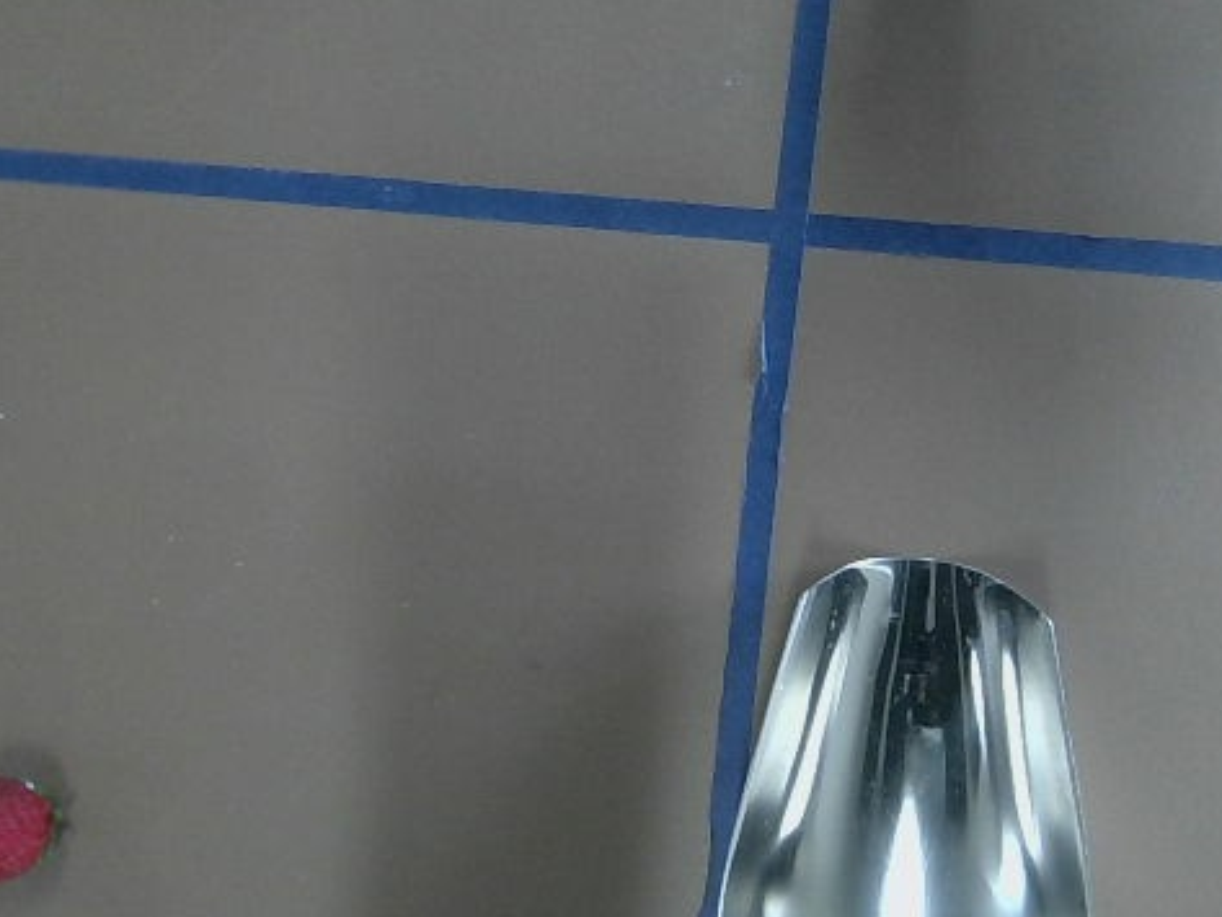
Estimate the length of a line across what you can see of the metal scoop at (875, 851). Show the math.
Actual size ≈ 9.7 cm
Edges: (729, 851), (1081, 851)
Apparent size = 1081 - 729 = 352 px
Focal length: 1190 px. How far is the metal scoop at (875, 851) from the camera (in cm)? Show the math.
Distance from the camera = focal length * actual size / apparent size = 1190 * 9.7 / 352 = 32.8 cm
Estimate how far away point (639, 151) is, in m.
0.358
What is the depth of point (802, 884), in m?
0.332
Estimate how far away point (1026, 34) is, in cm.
34.8
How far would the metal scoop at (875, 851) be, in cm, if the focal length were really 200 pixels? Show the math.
Distance from the camera = focal length * actual size / apparent size = 200 * 9.7 / 352 = 5.5 cm
